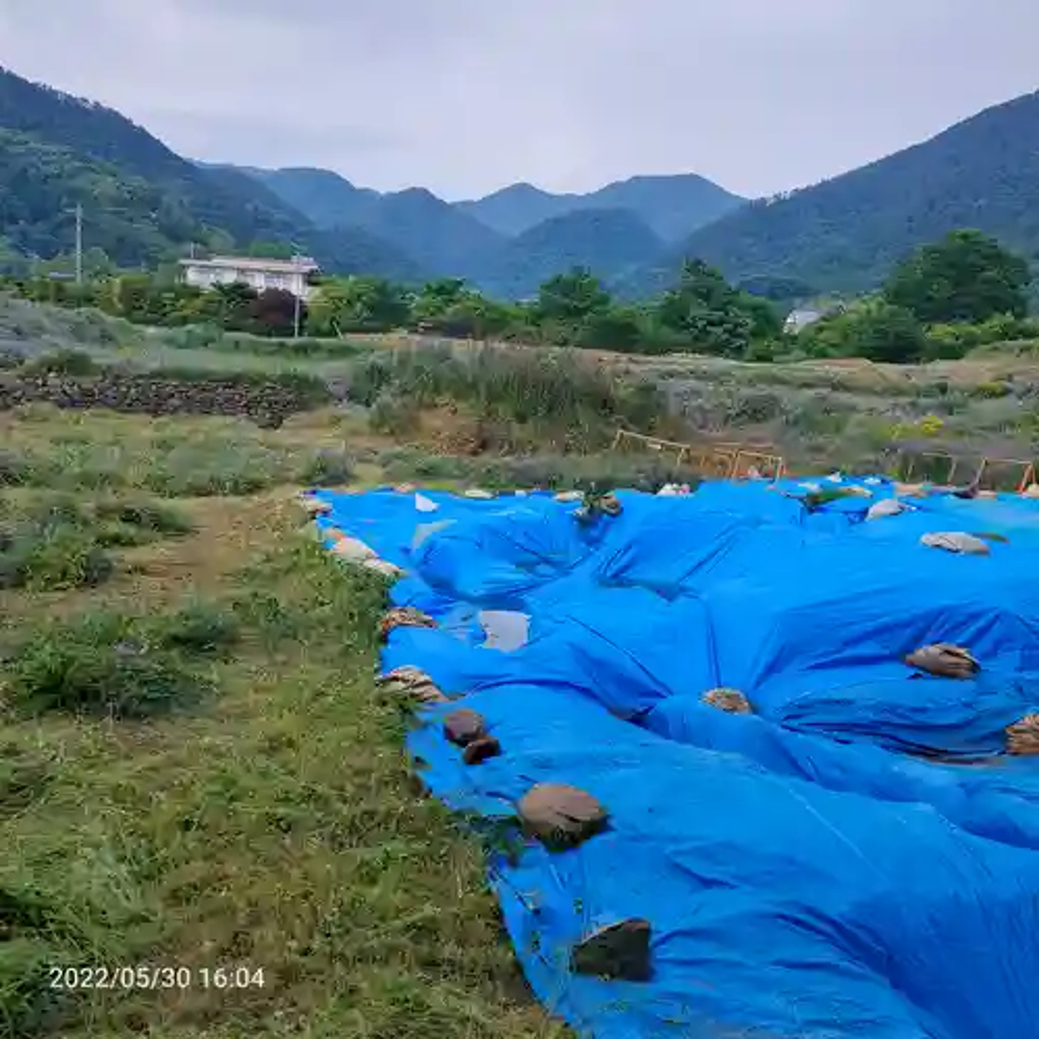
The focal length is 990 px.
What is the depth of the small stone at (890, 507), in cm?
621.9
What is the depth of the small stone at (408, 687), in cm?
365.2
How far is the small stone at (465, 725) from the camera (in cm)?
321.9
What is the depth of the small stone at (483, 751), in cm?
307.0
